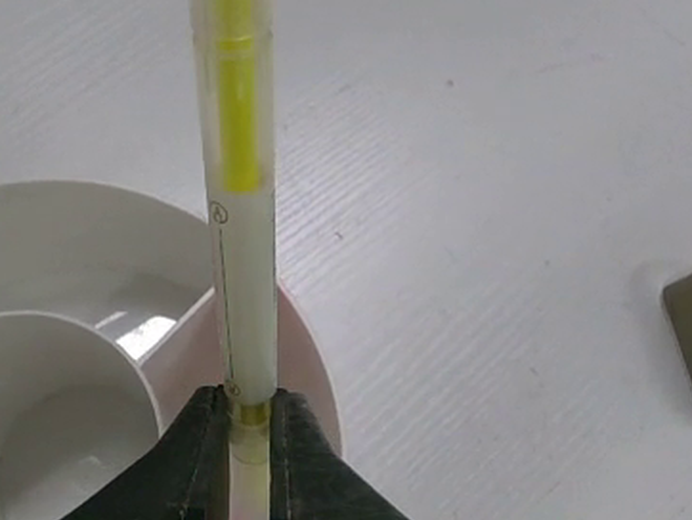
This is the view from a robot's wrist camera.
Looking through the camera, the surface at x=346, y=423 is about 11.0 inches away.
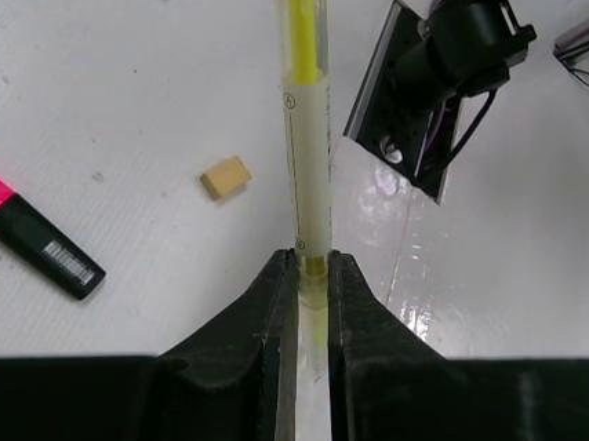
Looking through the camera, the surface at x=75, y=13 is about 15.5 inches away.
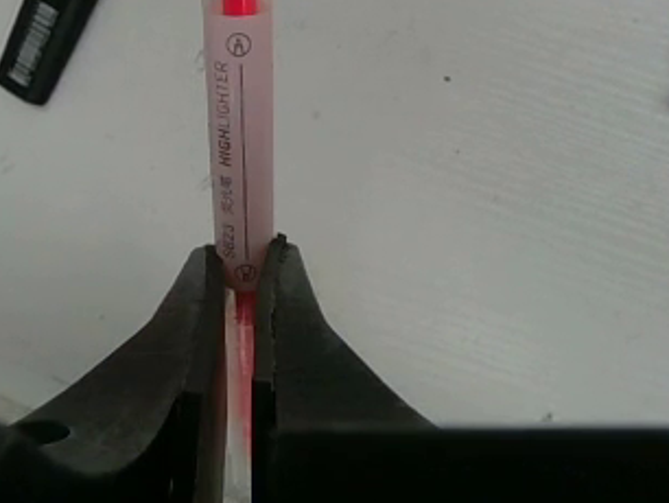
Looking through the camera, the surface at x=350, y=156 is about 12.2 inches away.
